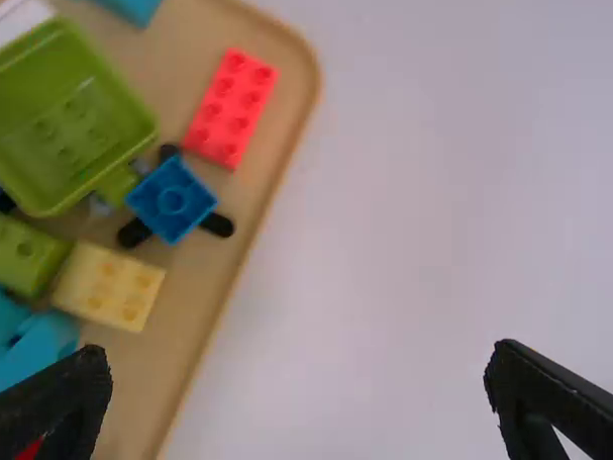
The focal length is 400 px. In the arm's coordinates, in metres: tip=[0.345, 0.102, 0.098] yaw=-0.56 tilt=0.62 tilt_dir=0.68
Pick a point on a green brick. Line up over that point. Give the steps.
Green brick: pixel (16, 253)
Going straight down, the gripper lands at: (246, 311)
Error right in the picture ≈ -0.102 m
Error up in the picture ≈ 0.031 m
Picture right, in the arm's axes = (cos(yaw), sin(yaw)) = (cos(-0.56), sin(-0.56)) = (0.847, -0.531)
Picture up, in the arm's axes = (-sin(yaw), cos(yaw)) = (0.531, 0.847)
Move = error right × picture right + error up × picture up = -0.102 × (0.847, -0.531) + 0.031 × (0.531, 0.847) = (-0.070, 0.080) m
Goal = tip + move = (0.345, 0.102) + (-0.070, 0.080) = (0.275, 0.182) m
Distance to move = √((-0.070)² + 0.080²) = 0.106 m
Lined up before the move (within 0.02 m)? 0.106 ≥ 0.02, so no
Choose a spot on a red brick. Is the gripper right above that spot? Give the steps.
Red brick: pixel (231, 109)
Going straight down, the gripper lands at: (246, 311)
Error right in the picture ≈ -0.011 m
Error up in the picture ≈ 0.109 m
Picture right, in the arm's axes = (cos(yaw), sin(yaw)) = (cos(-0.56), sin(-0.56)) = (0.847, -0.531)
Picture up, in the arm's axes = (-sin(yaw), cos(yaw)) = (0.531, 0.847)
Move = error right × picture right + error up × picture up = -0.011 × (0.847, -0.531) + 0.109 × (0.531, 0.847) = (0.049, 0.098) m
Goal = tip + move = (0.345, 0.102) + (0.049, 0.098) = (0.394, 0.200) m
Distance to move = √(0.049² + 0.098²) = 0.110 m
Lined up (within 0.02 m)? 0.110 ≥ 0.02, so no
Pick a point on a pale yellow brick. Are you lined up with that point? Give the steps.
Pale yellow brick: pixel (108, 286)
Going straight down, the gripper lands at: (246, 311)
Error right in the picture ≈ -0.068 m
Error up in the picture ≈ 0.015 m
Picture right, in the arm's axes = (cos(yaw), sin(yaw)) = (cos(-0.56), sin(-0.56)) = (0.847, -0.531)
Picture up, in the arm's axes = (-sin(yaw), cos(yaw)) = (0.531, 0.847)
Move = error right × picture right + error up × picture up = -0.068 × (0.847, -0.531) + 0.015 × (0.531, 0.847) = (-0.050, 0.049) m
Goal = tip + move = (0.345, 0.102) + (-0.050, 0.049) = (0.295, 0.151) m
Distance to move = √((-0.050)² + 0.049²) = 0.070 m
Lined up (within 0.02 m)? 0.070 ≥ 0.02, so no
